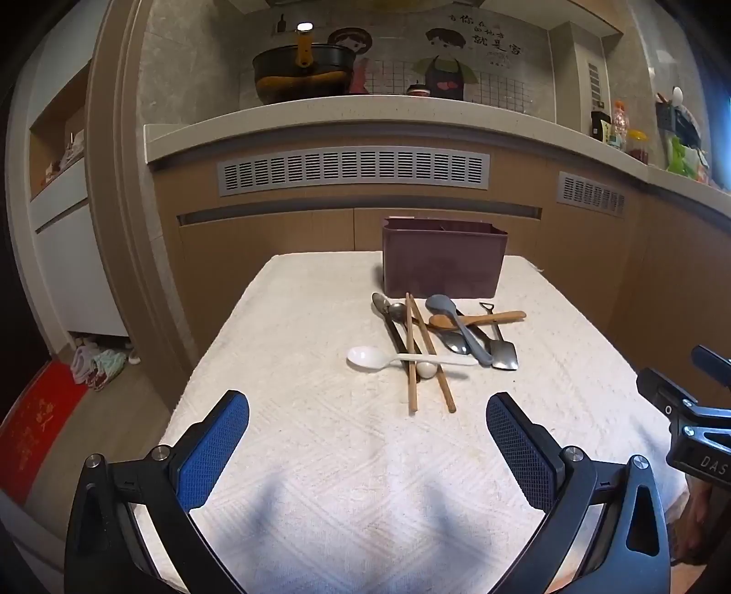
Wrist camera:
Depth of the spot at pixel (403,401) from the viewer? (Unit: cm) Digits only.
24
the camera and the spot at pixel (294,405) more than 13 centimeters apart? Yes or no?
Yes.
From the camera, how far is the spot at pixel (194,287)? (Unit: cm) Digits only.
65
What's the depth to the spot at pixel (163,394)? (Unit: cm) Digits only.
69
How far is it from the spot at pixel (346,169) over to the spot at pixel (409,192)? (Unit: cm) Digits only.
13
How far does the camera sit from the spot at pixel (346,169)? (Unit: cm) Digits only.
51
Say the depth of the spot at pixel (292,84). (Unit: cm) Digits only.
53
